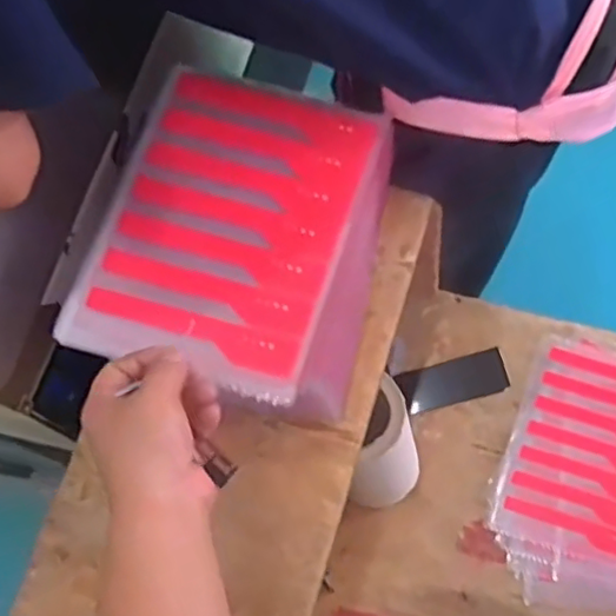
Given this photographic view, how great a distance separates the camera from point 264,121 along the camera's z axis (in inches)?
24.46

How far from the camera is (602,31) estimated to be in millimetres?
588

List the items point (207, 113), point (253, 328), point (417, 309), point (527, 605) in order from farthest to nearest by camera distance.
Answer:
point (417, 309) > point (527, 605) > point (207, 113) > point (253, 328)

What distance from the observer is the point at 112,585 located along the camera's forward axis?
385 millimetres

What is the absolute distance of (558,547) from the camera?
0.719m

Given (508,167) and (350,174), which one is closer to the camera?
(350,174)

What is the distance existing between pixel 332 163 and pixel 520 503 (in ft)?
1.414

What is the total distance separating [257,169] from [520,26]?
0.763 ft

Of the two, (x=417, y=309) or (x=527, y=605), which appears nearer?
(x=527, y=605)

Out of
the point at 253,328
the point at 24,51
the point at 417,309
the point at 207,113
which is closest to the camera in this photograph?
the point at 24,51

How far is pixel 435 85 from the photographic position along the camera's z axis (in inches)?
23.02

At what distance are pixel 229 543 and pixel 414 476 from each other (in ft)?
0.879

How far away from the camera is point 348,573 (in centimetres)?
74.3

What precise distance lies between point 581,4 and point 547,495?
488mm

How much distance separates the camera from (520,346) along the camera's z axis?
0.834 m

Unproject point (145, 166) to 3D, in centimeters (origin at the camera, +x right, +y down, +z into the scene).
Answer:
(-12.2, -10.4, 62.3)

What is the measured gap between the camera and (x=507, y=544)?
73.4 cm

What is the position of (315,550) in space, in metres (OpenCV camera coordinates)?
(0.005, 0.214, 0.581)

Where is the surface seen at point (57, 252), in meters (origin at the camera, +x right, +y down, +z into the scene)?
(-0.210, -0.038, 0.675)

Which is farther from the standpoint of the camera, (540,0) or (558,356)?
(558,356)

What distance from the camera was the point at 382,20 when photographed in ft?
1.726

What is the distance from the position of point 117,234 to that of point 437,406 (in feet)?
1.369

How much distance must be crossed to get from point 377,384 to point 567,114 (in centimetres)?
28.7
